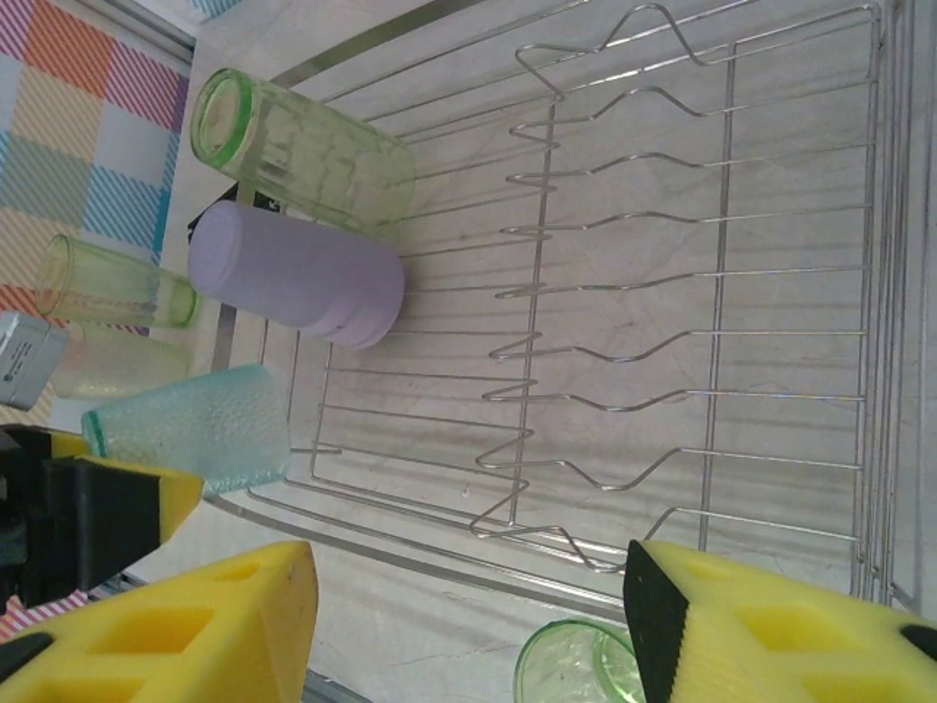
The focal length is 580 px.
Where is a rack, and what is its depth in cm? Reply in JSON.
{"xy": [649, 337], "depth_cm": 34.0}
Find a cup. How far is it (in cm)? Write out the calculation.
Pixel: (85, 281)
Edge pixels: (108, 323), (126, 255)
Size in pixels = √((126 - 108)² + (323 - 255)²) = 70 px
Actual size ≈ 7.3 cm
Distance from the camera = focal length × actual size / size in pixels = 580 × 7.3 / 70 = 60.5 cm
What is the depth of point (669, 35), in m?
0.36
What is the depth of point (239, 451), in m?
0.32
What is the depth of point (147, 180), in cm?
78.1
